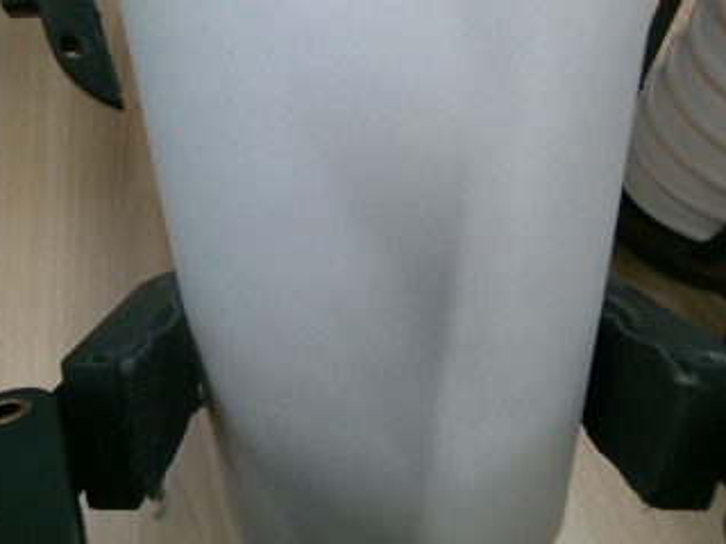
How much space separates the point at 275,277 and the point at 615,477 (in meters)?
0.158

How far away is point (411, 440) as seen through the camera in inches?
2.57

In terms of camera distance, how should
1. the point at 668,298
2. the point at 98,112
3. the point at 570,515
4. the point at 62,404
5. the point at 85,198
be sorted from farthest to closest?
1. the point at 98,112
2. the point at 85,198
3. the point at 668,298
4. the point at 570,515
5. the point at 62,404

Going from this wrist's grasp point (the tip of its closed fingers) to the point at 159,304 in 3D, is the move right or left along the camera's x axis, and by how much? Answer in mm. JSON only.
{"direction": "left", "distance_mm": 35}

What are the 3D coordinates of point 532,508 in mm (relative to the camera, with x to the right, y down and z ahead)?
(26, 36, 76)

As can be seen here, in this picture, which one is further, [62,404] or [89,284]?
[89,284]

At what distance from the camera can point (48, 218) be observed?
214 mm

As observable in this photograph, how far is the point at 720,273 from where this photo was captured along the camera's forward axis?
0.624 ft

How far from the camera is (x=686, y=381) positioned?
6.6cm

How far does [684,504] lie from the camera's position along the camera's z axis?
0.071 m

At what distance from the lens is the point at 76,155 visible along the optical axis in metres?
0.232

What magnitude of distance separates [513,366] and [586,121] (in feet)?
0.099

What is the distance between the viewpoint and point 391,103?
49 millimetres

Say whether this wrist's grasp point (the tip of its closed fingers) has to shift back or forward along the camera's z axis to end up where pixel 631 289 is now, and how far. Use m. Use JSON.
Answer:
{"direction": "back", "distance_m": 0.026}

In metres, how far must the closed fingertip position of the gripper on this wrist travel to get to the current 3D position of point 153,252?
0.132

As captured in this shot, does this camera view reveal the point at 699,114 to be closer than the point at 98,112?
Yes

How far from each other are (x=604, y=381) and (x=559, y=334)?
2.3 cm

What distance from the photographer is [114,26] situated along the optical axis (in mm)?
277

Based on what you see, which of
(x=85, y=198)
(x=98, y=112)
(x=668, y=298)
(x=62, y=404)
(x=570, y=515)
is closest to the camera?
(x=62, y=404)

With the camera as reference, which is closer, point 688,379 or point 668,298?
point 688,379

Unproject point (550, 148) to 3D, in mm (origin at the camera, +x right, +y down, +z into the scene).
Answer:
(20, -13, 54)

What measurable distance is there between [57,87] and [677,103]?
11.21 inches

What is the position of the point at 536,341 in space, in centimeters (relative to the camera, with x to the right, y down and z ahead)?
(2.2, 0.9, 6.4)

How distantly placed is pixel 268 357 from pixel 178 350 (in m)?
0.021

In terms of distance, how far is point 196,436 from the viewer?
17.2 cm

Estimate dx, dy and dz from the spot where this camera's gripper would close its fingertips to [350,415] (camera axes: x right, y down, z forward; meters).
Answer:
(-0.004, 0.012, -0.048)
